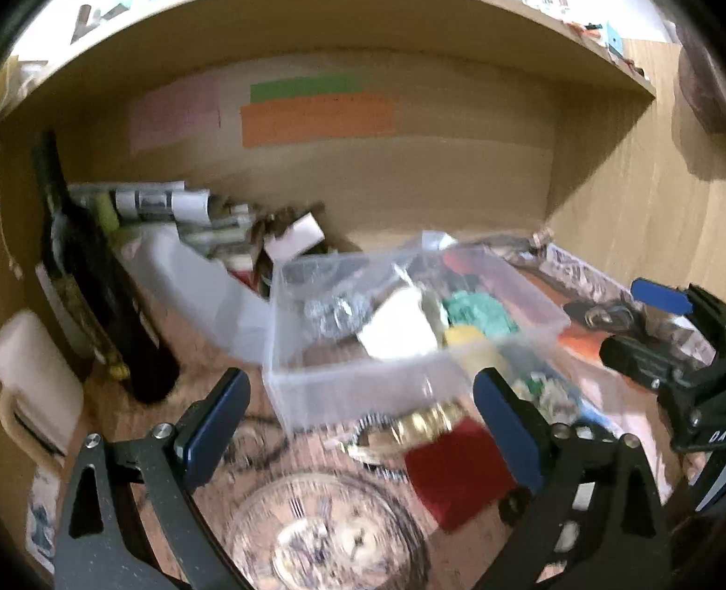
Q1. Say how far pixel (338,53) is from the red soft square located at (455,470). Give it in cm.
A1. Approx. 46.3 centimetres

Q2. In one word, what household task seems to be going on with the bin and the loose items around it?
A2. tidying

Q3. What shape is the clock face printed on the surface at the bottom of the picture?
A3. round

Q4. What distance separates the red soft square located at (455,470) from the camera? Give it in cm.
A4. Approx. 17.0 centimetres

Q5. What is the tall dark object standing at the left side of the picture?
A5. a wine bottle

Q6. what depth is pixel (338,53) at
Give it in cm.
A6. Approx. 27.4 centimetres

